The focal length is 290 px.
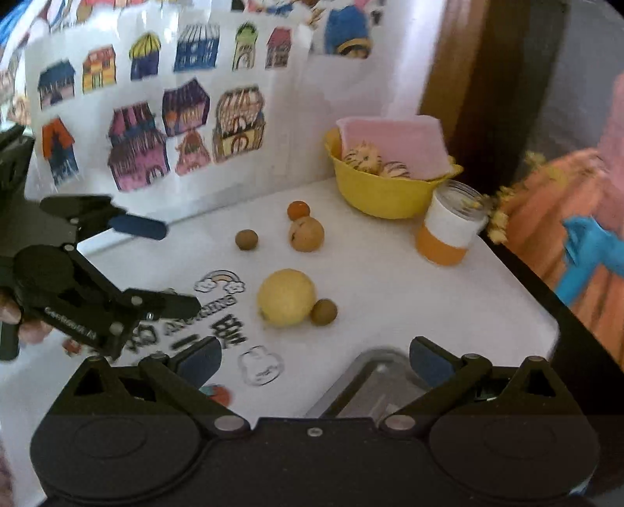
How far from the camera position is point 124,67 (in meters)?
0.20

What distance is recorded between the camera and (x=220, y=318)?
29.3 centimetres

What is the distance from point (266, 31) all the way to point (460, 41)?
30.6cm

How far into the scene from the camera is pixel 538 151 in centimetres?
45.4

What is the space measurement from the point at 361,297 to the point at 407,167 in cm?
19.9

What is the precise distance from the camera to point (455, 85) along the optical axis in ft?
1.23

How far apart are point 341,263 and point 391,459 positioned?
335 mm

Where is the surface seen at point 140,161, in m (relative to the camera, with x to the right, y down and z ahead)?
(-0.209, -0.130, 0.286)

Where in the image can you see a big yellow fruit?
(287, 296)

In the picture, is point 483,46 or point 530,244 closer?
point 483,46

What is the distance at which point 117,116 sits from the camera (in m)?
0.23

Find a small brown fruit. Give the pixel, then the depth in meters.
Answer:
(324, 311), 0.294 meters

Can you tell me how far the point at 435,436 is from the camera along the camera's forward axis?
0.05 m

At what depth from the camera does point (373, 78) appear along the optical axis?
0.43 metres

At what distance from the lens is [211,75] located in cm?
27.1

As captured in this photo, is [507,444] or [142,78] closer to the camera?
[507,444]

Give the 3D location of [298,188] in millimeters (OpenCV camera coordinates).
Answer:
(-29, -139, 488)

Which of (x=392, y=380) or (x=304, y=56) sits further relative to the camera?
(x=304, y=56)

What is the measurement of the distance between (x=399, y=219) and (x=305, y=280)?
225mm
